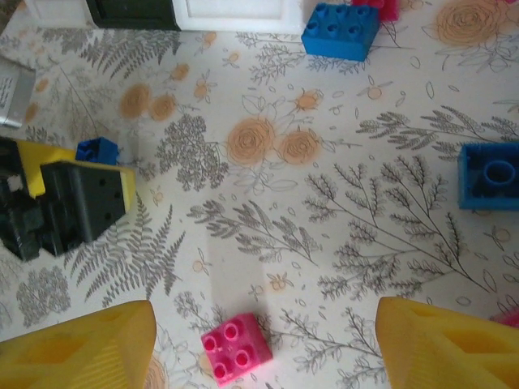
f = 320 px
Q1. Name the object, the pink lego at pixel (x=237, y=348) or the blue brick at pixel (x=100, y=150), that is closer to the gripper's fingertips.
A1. The pink lego

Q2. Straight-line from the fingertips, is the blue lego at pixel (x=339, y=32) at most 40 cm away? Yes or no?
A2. Yes

